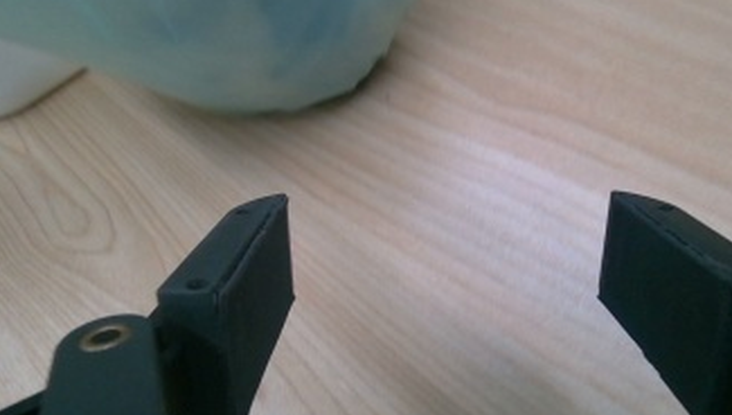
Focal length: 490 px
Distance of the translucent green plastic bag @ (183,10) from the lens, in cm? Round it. 13 cm
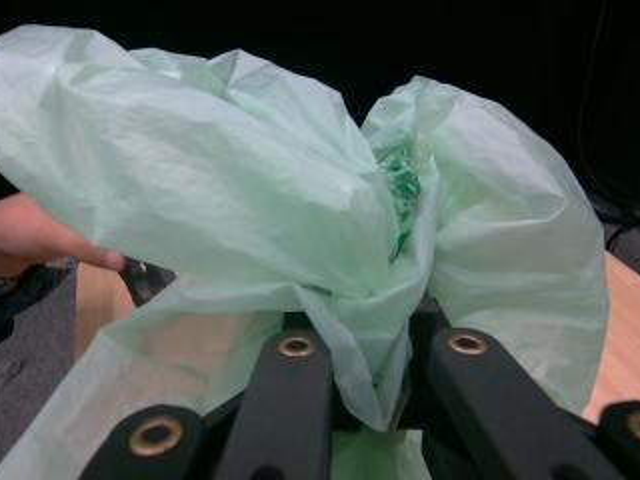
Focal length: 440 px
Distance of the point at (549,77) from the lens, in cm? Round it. 135 cm
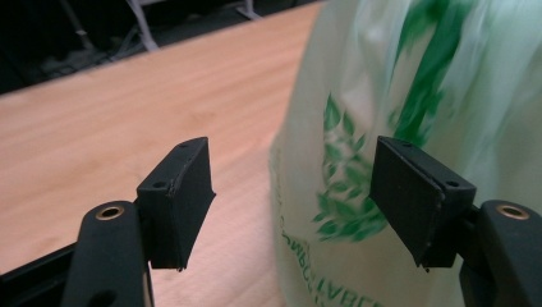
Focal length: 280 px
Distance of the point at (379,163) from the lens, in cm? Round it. 10 cm
